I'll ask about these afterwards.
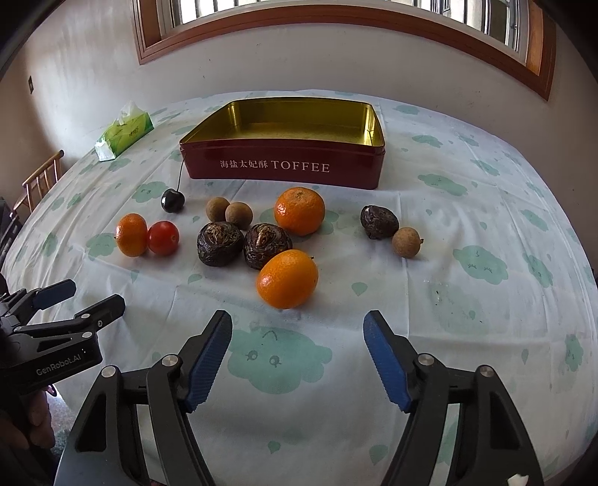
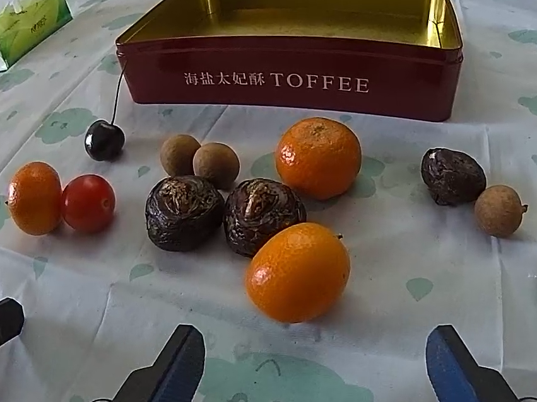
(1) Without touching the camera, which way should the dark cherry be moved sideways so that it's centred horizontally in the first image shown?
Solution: right
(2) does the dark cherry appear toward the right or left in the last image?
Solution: left
